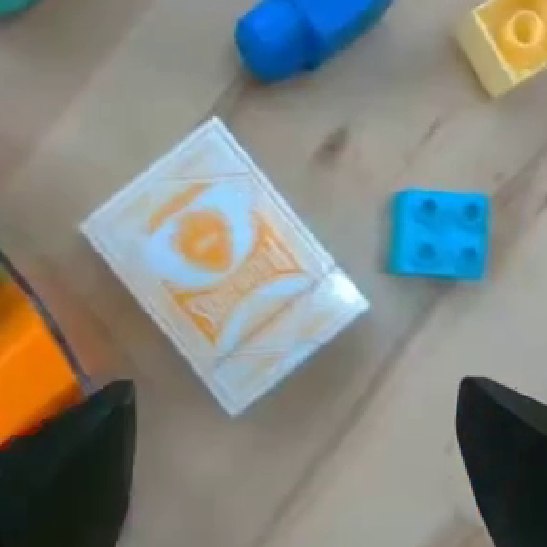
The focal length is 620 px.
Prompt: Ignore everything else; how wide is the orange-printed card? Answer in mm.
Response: About 64 mm across.

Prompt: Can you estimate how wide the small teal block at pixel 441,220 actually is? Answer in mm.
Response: Somewhere near 36 mm.

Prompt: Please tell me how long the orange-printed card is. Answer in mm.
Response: Best guess, 89 mm.

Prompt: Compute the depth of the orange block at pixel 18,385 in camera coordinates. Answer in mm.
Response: 176 mm.

